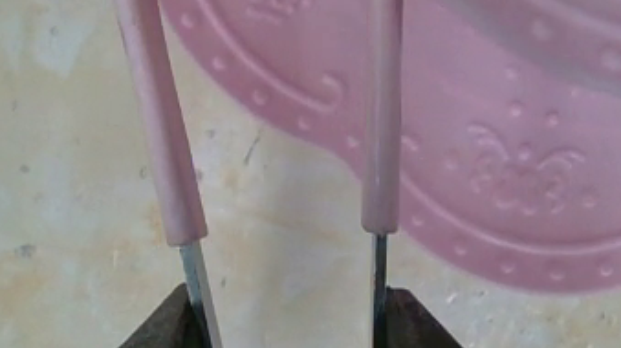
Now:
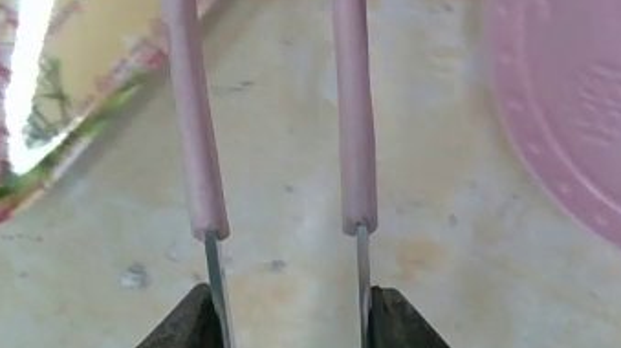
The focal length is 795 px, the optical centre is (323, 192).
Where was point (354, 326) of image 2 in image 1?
[118, 300]
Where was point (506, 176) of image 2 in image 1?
[246, 120]
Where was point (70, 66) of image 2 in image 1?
out of view
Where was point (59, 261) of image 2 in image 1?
out of view
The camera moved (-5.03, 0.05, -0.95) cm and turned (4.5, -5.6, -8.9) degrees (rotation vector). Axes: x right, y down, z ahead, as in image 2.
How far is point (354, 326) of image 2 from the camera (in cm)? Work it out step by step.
Same point in image 1: (118, 300)
Lens distortion: small
With the camera's turn undone = (118, 300) rotated by (-4.5, 5.6, 8.9) degrees = (178, 334)
Shift in x = 178 - 354 = -176 px
Pixels from centre = 178 - 323 = -145 px
Depth = (focal length * move right - pixels from centre * move ahead) / shift = (795 * (-5.03) - (-145) * (-0.95)) / (-176) = (-3998.85 - 137.75) / (-176) = -4136.6 / (-176) = 23.5 cm
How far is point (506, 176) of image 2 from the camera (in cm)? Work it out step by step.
Same point in image 1: (246, 120)
Lens distortion: small
With the camera's turn undone = (246, 120) rotated by (-4.5, 5.6, 8.9) degrees = (331, 178)
Shift in x = 331 - 506 = -175 px
Pixels from centre = 331 - 323 = 8 px
Depth = (focal length * move right - pixels from centre * move ahead) / shift = (795 * (-5.03) - 8 * (-0.95)) / (-175) = (-3998.85 - (-7.6)) / (-175) = -3991.25 / (-175) = 22.8 cm
